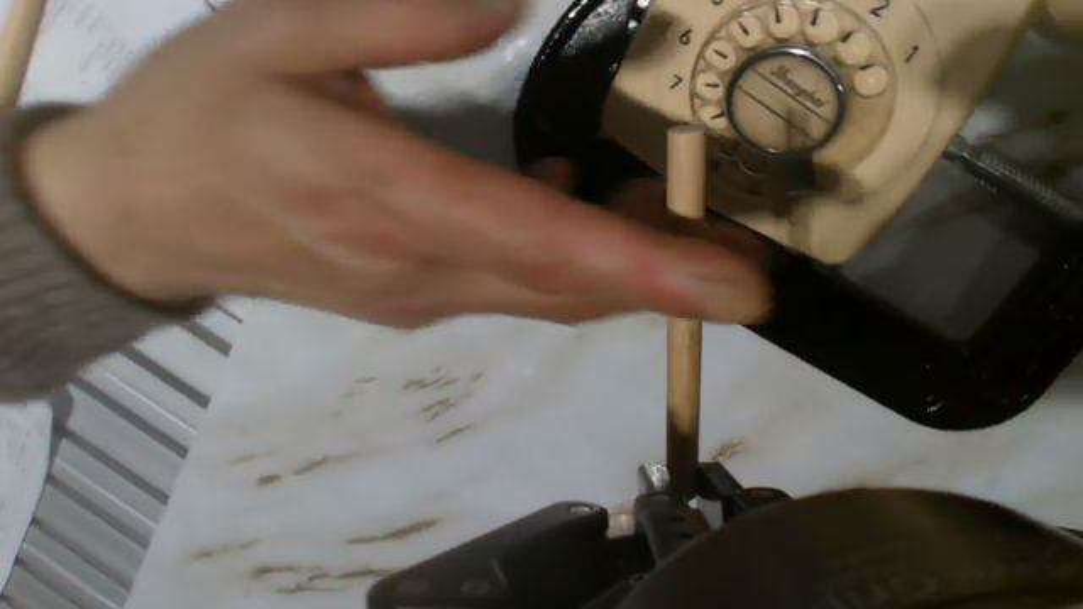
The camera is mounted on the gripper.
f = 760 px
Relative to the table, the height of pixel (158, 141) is 23.3 centimeters.
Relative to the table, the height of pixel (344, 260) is 22.8 centimeters.
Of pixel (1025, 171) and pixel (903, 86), pixel (1025, 171) is lower.
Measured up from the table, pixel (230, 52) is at 22.7 centimeters.
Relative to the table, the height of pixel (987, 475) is 0.0 centimeters.
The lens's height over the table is 40.6 centimeters.
